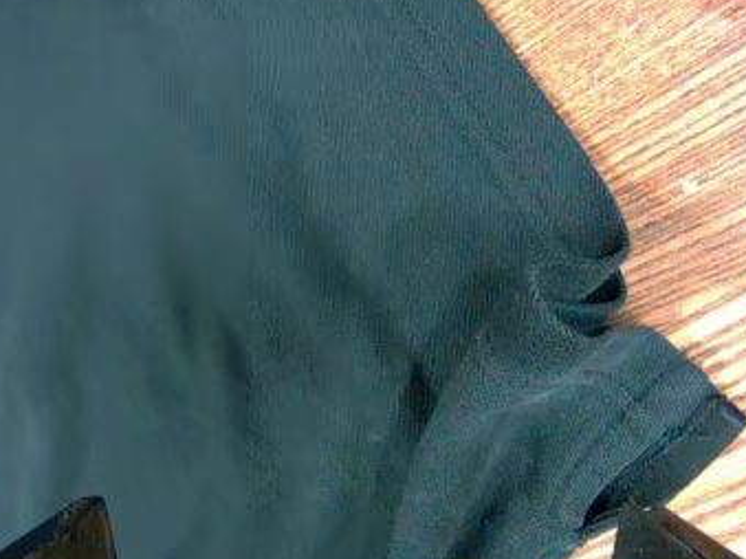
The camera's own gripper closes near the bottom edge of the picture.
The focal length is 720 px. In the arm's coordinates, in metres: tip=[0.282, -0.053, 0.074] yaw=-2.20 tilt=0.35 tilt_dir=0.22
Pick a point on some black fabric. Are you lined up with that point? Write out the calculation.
Black fabric: at (155, 238)
Spot straight below the gripper: (471, 353)
Error right in the image ≈ -0.089 m
Error up in the image ≈ 0.023 m
Image right, in the arm's axes = (cos(yaw), sin(yaw)) = (cos(-2.20), sin(-2.20)) = (-0.589, -0.808)
Image up, in the arm's axes = (-sin(yaw), cos(yaw)) = (0.808, -0.589)
Move = error right * image right + error up * image up = -0.089 * (-0.589, -0.808) + 0.023 * (0.808, -0.589) = (0.071, 0.058) m
New position = tip + move = (0.282, -0.053) + (0.071, 0.058) = (0.353, 0.005) m
Length of the move = sqrt(0.071^2 + 0.058^2) = 0.092 m
Lined up (within 0.02 m)? 0.092 >= 0.02, so no
